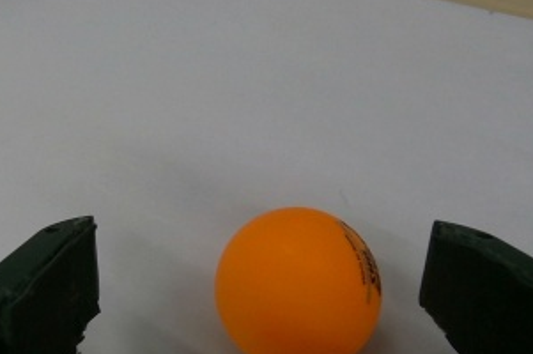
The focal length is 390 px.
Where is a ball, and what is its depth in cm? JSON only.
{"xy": [300, 289], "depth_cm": 8.4}
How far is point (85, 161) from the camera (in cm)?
14.8
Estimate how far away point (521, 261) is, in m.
0.066
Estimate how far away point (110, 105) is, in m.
0.166
